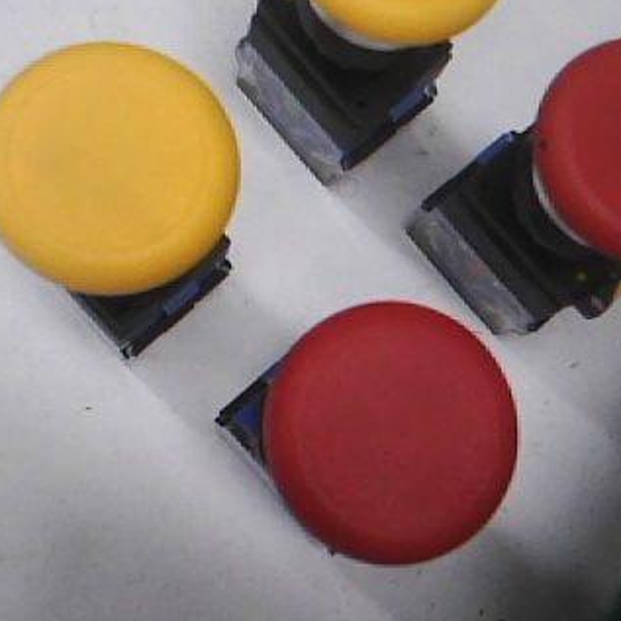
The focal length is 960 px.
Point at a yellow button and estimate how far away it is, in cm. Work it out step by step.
Location: (106, 143)
Endpoints: (107, 44), (107, 294)
Apparent span = 294 − 44 = 250 px
True span ≈ 3.8 cm
Distance from the camera = focal length × true span / apparent span = 960 × 3.8 / 250 = 14.6 cm
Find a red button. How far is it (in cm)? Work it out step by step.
Location: (390, 431)
Endpoints: (320, 324), (463, 539)
Apparent span = √((463 − 320)² + (539 − 324)²) = 258 px
True span ≈ 3.8 cm
Distance from the camera = focal length × true span / apparent span = 960 × 3.8 / 258 = 14.1 cm
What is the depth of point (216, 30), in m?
0.23
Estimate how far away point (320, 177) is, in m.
0.22
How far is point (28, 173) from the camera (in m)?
0.14
